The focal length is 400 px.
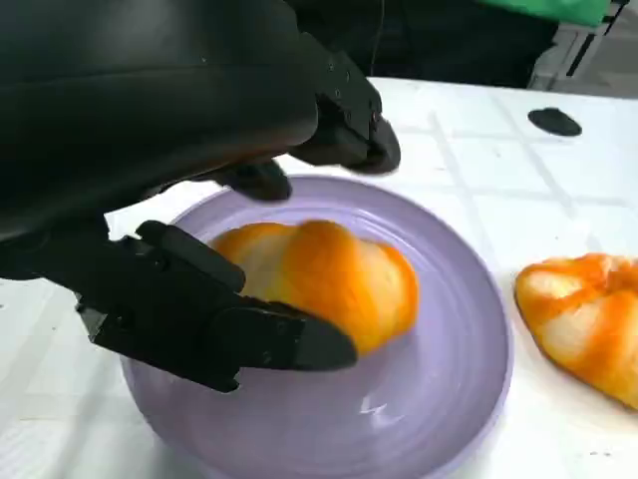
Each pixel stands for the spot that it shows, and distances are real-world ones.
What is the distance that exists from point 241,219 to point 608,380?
22.2 cm

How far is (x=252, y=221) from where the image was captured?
0.849 ft

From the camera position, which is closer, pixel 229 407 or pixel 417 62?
pixel 229 407

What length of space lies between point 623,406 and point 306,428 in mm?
166

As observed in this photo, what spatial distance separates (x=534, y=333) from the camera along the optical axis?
0.220 m

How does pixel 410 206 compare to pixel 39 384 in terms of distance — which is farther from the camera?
pixel 410 206

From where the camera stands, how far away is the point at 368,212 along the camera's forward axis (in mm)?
271

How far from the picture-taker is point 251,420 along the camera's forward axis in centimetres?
17.7

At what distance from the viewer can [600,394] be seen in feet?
0.675

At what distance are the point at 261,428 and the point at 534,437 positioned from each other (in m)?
0.130

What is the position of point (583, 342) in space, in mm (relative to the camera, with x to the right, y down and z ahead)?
(132, 52, 198)

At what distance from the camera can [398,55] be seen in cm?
61.3

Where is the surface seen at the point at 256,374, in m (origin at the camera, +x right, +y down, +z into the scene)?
(-0.033, 0.066, 0.193)

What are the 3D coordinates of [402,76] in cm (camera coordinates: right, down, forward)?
(12.6, -26.7, 63.2)

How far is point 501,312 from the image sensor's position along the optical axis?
206 millimetres

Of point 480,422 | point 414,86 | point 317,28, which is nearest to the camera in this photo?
point 480,422

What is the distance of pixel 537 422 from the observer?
19.2 centimetres

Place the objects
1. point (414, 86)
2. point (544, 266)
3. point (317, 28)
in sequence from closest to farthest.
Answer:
point (544, 266) → point (414, 86) → point (317, 28)

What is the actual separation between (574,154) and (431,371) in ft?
1.011

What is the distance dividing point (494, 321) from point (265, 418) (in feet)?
0.414

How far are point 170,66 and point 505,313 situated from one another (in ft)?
0.648

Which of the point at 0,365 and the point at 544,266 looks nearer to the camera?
the point at 0,365

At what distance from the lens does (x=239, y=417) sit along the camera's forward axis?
0.579ft
